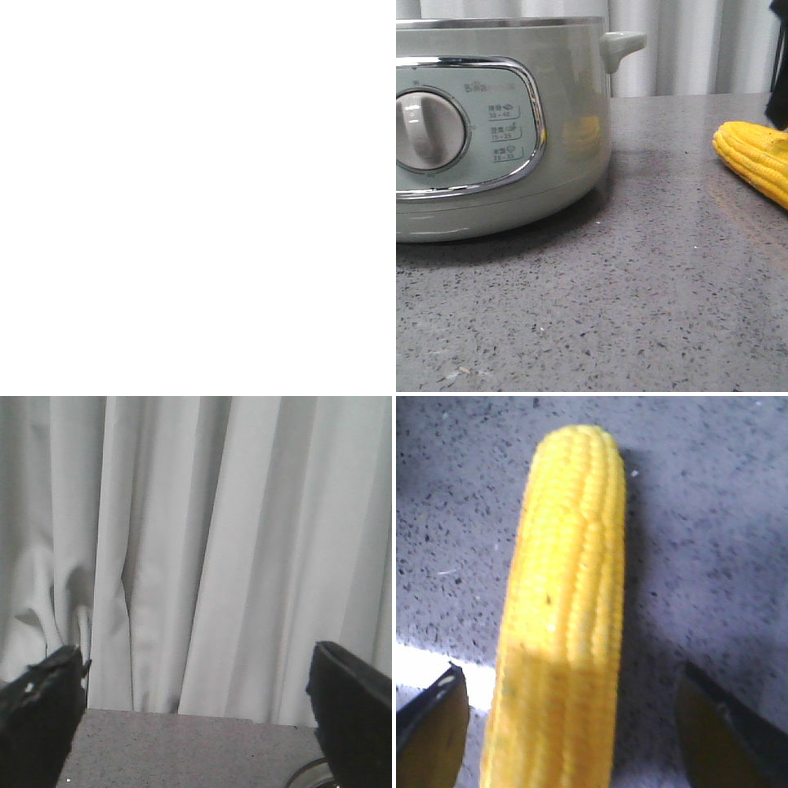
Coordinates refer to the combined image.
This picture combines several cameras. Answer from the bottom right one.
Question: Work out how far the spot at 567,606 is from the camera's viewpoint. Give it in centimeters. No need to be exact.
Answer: Roughly 14 centimeters

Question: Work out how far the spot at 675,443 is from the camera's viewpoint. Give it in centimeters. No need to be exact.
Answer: Roughly 19 centimeters

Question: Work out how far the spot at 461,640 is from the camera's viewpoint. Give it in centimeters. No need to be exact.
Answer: Roughly 19 centimeters

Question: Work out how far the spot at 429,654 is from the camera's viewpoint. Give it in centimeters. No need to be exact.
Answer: Roughly 19 centimeters

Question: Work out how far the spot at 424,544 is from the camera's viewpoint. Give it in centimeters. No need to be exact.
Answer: Roughly 20 centimeters

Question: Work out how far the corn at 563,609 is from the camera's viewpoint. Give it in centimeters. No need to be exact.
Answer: Roughly 14 centimeters

